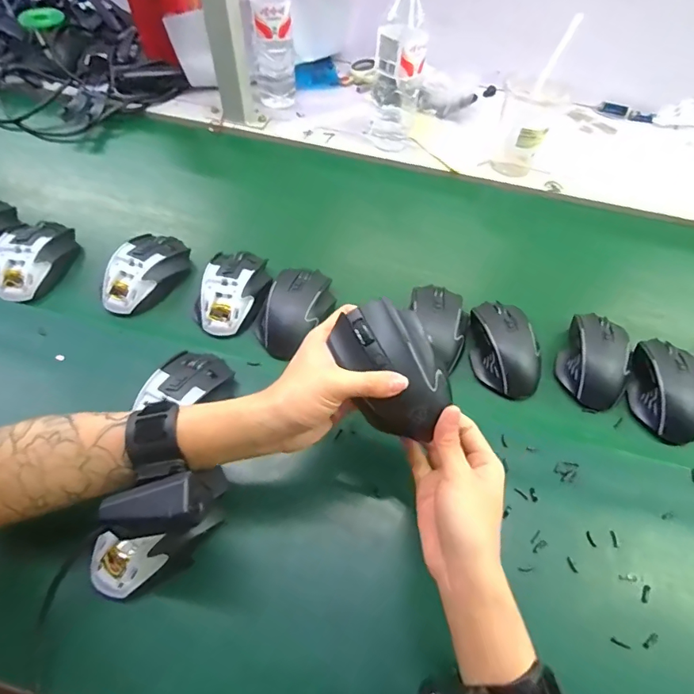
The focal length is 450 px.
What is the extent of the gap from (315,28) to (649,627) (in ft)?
3.102

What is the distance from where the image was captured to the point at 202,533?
376 millimetres

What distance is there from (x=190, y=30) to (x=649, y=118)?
782 mm

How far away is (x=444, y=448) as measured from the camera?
336 millimetres

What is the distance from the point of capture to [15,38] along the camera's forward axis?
77.4 centimetres

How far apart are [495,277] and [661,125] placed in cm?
38.9

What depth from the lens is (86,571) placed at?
357mm

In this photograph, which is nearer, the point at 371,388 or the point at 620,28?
the point at 371,388

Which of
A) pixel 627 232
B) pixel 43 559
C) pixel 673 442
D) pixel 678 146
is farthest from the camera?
pixel 678 146

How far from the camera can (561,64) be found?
788 mm

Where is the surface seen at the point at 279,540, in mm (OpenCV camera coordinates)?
(-57, 165, 392)

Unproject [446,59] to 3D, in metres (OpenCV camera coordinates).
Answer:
(0.186, -0.537, 0.834)

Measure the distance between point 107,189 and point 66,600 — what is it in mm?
576

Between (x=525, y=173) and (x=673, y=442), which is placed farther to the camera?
(x=525, y=173)

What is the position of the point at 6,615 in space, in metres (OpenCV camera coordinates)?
(-0.260, 0.205, 0.361)

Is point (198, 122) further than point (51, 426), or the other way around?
point (198, 122)

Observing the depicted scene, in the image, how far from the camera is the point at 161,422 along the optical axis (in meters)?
0.327

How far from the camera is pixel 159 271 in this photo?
1.723ft

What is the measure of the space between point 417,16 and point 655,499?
2.044 feet

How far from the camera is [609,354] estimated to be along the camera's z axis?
1.558 ft

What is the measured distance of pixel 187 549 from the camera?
37.0 centimetres

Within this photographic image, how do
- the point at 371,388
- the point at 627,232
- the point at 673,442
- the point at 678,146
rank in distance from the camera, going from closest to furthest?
the point at 371,388, the point at 673,442, the point at 627,232, the point at 678,146

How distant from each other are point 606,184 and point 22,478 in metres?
0.810
